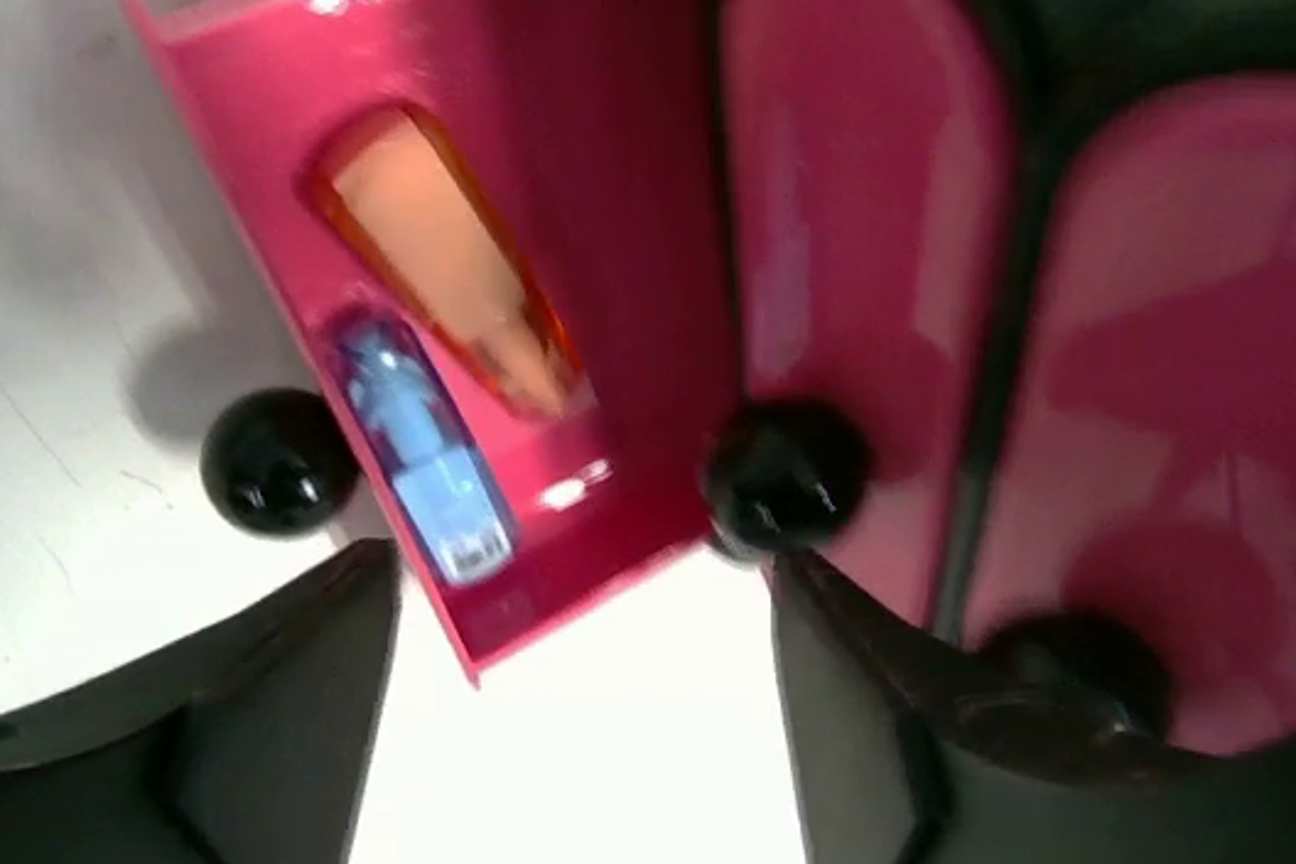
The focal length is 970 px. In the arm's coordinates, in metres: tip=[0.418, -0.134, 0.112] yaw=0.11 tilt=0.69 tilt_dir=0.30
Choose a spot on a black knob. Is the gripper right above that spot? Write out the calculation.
Black knob: pixel (281, 470)
Spot straight below the gripper: (340, 321)
Offset right in the picture: about -0.024 m
Offset up in the picture: about -0.010 m
Picture right, in the arm's axes = (cos(yaw), sin(yaw)) = (cos(0.11), sin(0.11)) = (0.994, 0.110)
Picture up, in the arm's axes = (-sin(yaw), cos(yaw)) = (-0.110, 0.994)
Move = offset right * picture right + offset up * picture up = -0.024 * (0.994, 0.110) + (-0.010) * (-0.110, 0.994) = (-0.023, -0.013) m
New position = tip + move = (0.418, -0.134) + (-0.023, -0.013) = (0.395, -0.147) m
Distance to move = sqrt((-0.023)^2 + (-0.013)^2) = 0.026 m
Lined up (within 0.02 m)? 0.026 >= 0.02, so no
